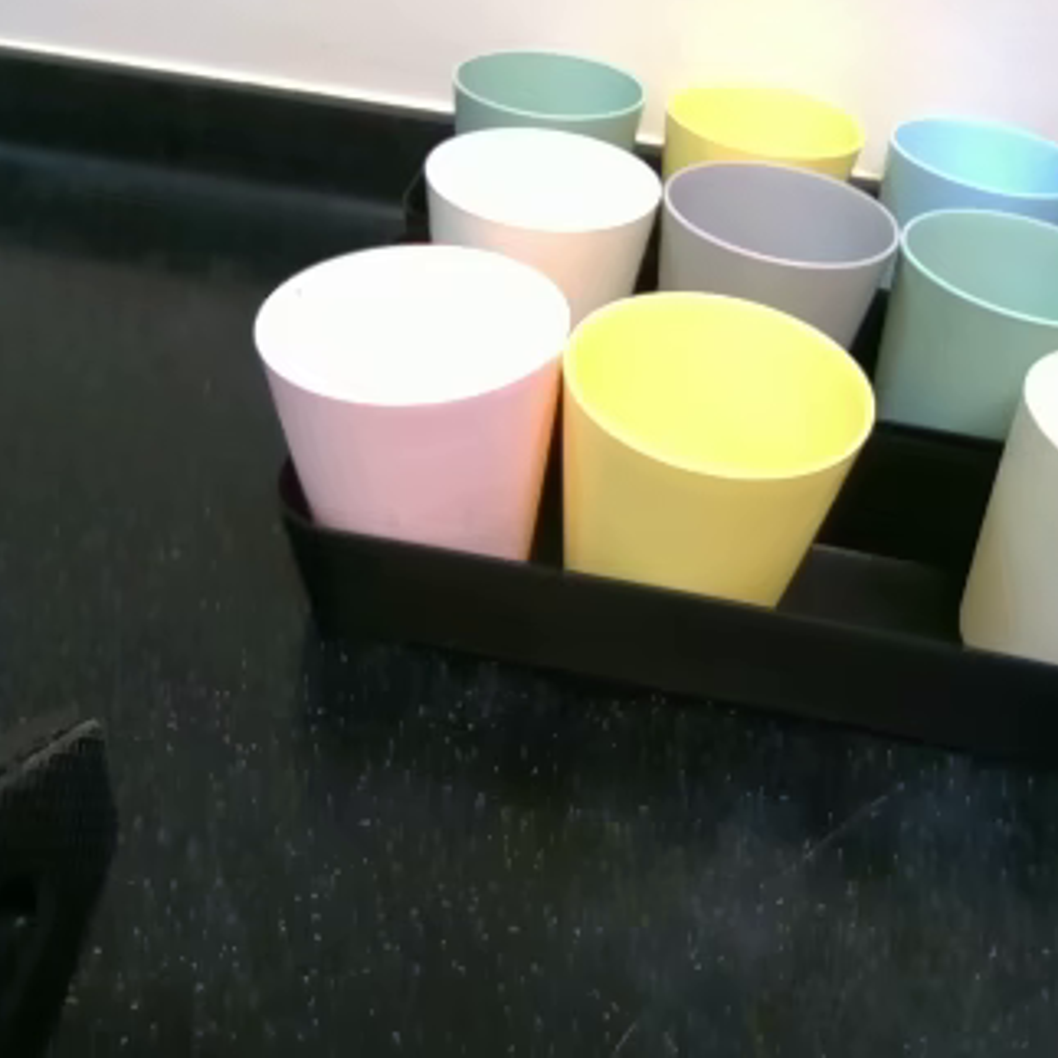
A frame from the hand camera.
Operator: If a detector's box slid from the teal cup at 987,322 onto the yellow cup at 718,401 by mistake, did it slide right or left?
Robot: left
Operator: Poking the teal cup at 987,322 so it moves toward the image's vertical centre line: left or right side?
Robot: right
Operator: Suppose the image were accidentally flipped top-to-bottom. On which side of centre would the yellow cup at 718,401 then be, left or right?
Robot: right
